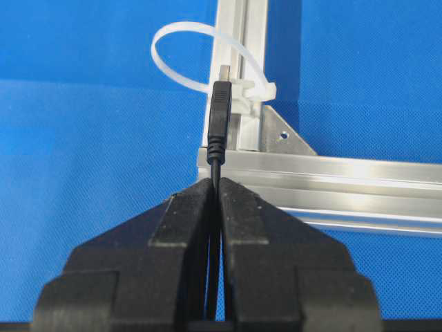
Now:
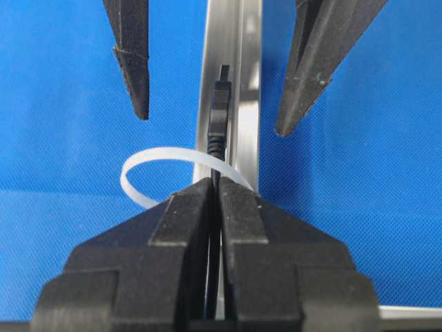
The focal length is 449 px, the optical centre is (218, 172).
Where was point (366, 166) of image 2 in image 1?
[355, 71]
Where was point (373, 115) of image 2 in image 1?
[364, 31]
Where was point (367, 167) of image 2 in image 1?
[356, 71]
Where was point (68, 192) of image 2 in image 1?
[105, 86]
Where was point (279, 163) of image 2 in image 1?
[282, 67]
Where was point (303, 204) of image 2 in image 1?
[300, 99]
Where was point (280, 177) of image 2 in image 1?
[282, 78]
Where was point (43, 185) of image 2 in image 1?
[85, 80]
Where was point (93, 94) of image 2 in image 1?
[127, 11]
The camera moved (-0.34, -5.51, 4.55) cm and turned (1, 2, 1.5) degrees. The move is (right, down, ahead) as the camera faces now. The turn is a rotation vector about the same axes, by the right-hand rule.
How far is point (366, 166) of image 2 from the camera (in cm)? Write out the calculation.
In image 1: (355, 71)
Lens distortion: small
Without the rotation = (355, 71) rotated by (-1, -2, -1.5) degrees = (335, 77)
Shift in y = 77 - 166 = -89 px
Pixels from centre = 77 - 172 = -95 px
Depth = (focal length · move down - pixels from centre · move ahead) / shift = (449 · (-5.51) - (-95) · 4.55) / (-89) = (-2473.99 - (-432.25)) / (-89) = -2041.74 / (-89) = 22.9 cm
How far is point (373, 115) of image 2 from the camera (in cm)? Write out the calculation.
In image 1: (364, 31)
Lens distortion: small
Without the rotation = (364, 31) rotated by (-1, -2, -1.5) degrees = (343, 37)
Shift in y = 37 - 115 = -78 px
Pixels from centre = 37 - 172 = -135 px
Depth = (focal length · move down - pixels from centre · move ahead) / shift = (449 · (-5.51) - (-135) · 4.55) / (-78) = (-2473.99 - (-614.25)) / (-78) = -1859.74 / (-78) = 23.8 cm
